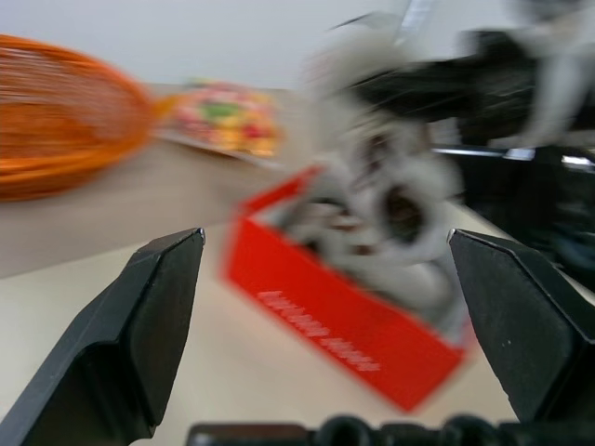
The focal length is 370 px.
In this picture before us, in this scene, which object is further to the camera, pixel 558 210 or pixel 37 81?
pixel 558 210

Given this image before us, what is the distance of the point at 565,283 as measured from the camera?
0.069 meters

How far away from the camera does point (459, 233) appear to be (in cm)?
10.1

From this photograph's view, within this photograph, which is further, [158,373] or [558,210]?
[558,210]

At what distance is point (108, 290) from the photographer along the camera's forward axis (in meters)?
0.068

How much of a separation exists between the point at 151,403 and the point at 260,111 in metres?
0.488

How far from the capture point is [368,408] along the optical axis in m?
0.259

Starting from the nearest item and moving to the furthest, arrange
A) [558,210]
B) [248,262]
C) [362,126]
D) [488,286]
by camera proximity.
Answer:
[488,286] → [362,126] → [248,262] → [558,210]

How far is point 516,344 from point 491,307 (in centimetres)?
1.1

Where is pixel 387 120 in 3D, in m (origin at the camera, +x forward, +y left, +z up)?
(0.205, -0.050, 0.057)

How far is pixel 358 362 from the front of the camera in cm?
27.4

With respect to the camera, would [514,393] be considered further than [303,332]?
No

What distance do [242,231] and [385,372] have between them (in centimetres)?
14.8

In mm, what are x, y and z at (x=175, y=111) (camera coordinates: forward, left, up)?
(475, 158, 145)

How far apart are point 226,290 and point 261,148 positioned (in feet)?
0.780

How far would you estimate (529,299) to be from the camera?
7.0 centimetres

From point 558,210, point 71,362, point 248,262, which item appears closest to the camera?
point 71,362

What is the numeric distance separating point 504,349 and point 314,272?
0.187 m

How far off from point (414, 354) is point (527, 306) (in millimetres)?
198

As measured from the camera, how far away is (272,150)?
48.9 centimetres

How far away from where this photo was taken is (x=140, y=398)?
6.5cm

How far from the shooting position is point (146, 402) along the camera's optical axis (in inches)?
2.59

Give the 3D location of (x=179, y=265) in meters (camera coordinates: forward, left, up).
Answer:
(0.084, 0.027, -0.010)
